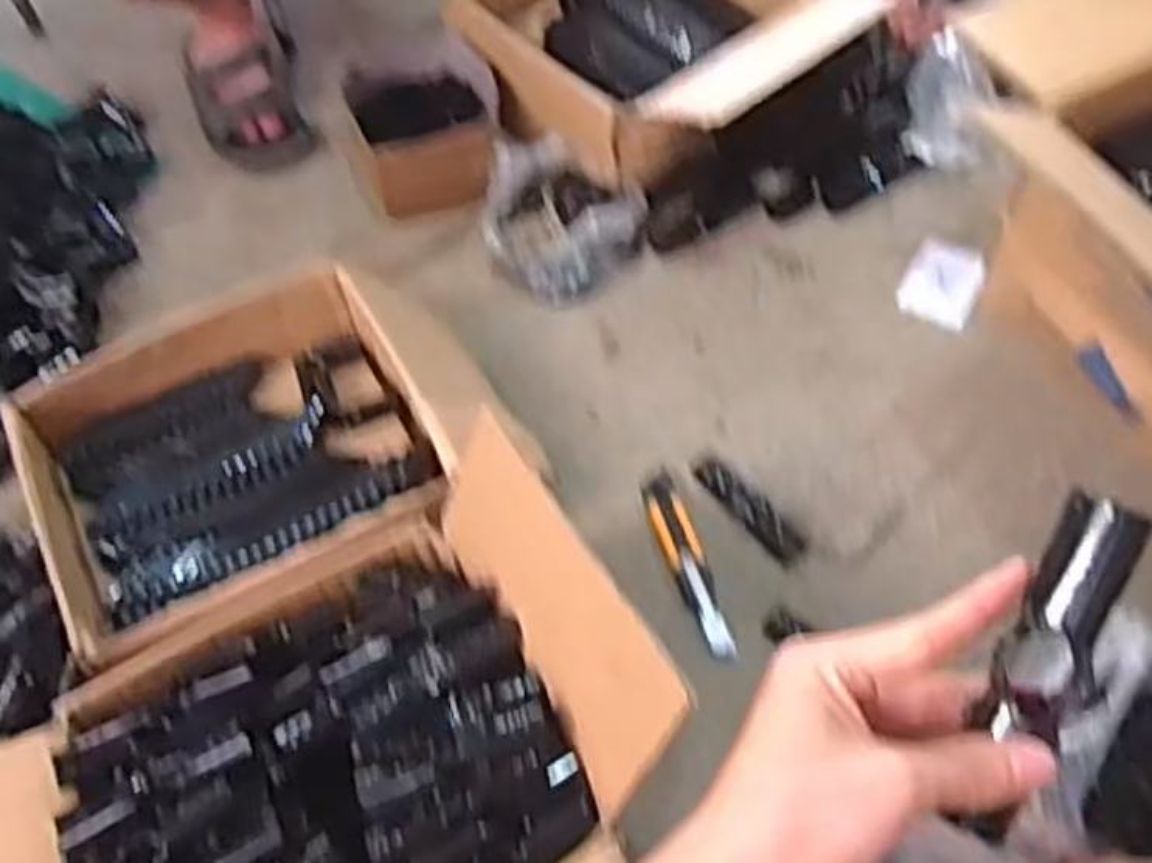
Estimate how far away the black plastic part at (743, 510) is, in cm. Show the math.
Endpoints: (698, 457), (800, 558)
Real size ≈ 13.1 cm
Size in the image = √((800 - 698)² + (558 - 457)²) = 144 px
Focal length ≈ 1170 px
Distance = focal length × real size / size in the image = 1170 × 13.1 / 144 = 106.4 cm
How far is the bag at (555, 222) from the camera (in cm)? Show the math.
Endpoints: (483, 214), (648, 214)
Real size ≈ 17.8 cm
Size in the image = 648 - 483 = 165 px
Distance = focal length × real size / size in the image = 1170 × 17.8 / 165 = 126.2 cm
